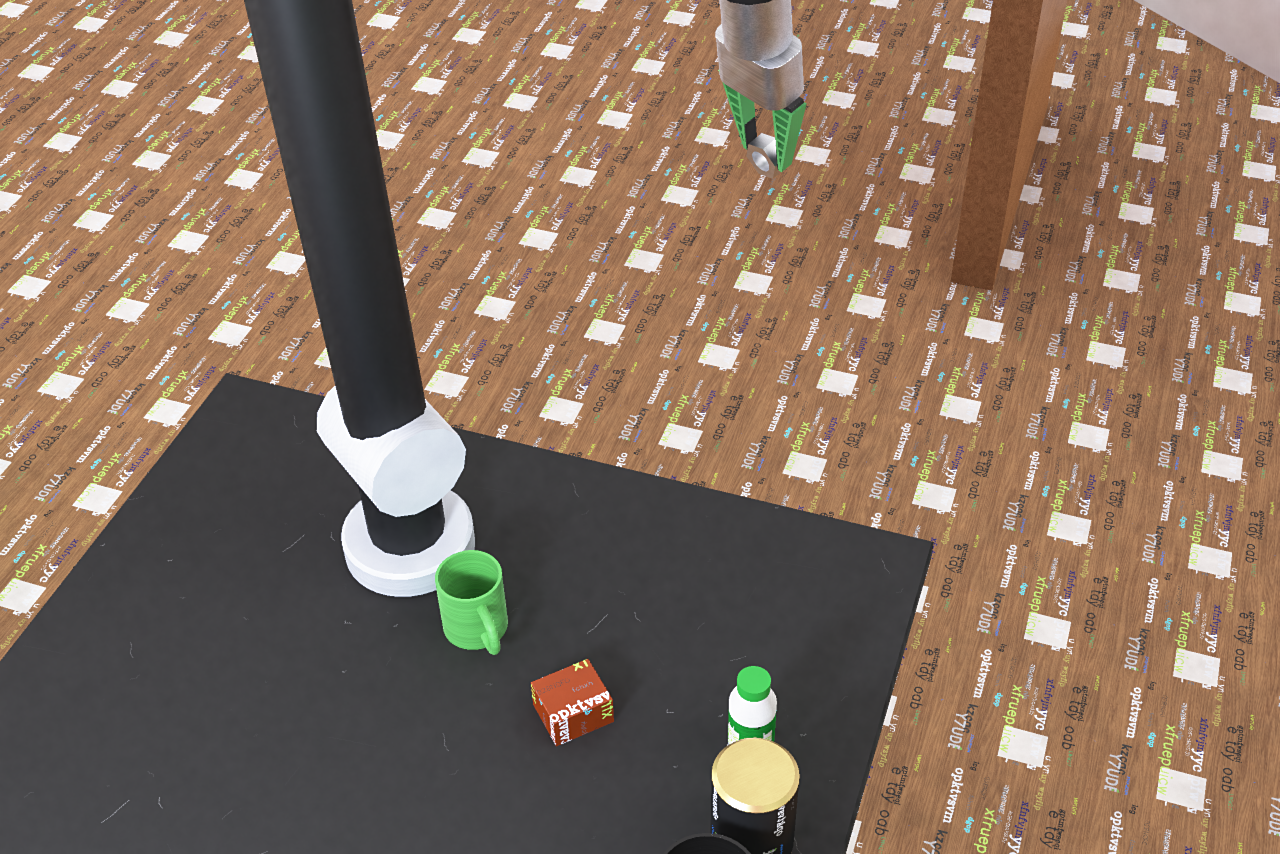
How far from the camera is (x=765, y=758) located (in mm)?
1348

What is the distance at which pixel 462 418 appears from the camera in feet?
10.140

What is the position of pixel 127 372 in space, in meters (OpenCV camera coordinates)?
(-1.036, -0.110, 3.206)

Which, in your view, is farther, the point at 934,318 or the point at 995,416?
the point at 934,318

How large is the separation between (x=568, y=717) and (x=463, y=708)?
0.117 m

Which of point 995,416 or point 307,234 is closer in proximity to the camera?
point 307,234

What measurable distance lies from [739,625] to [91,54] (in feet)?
10.273

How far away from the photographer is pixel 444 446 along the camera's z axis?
1524mm

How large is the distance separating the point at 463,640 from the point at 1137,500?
1.721m

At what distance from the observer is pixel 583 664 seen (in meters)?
1.513

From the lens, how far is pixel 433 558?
63.58 inches

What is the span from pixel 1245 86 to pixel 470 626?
3014mm

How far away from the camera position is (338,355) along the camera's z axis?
1.435 metres

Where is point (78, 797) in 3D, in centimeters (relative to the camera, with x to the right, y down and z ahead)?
(-51.8, 34.2, 146.3)

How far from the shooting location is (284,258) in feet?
11.351

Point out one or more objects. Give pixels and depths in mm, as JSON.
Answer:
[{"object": "mug", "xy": [474, 614], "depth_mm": 1537}, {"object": "nut", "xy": [763, 155], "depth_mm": 1638}]

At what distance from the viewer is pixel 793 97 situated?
1544 millimetres

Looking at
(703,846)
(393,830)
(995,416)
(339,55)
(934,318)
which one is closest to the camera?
(339,55)
